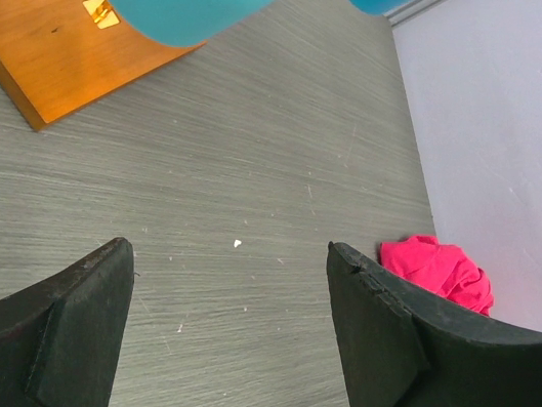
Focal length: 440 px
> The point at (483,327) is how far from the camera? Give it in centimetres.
7.9 cm.
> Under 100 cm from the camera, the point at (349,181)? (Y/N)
Y.
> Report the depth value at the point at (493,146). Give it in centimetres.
80.2 cm.
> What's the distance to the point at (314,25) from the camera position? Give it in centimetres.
67.4 cm.
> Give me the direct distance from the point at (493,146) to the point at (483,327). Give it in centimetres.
81.3 cm.
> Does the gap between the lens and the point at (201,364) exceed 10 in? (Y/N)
Y.
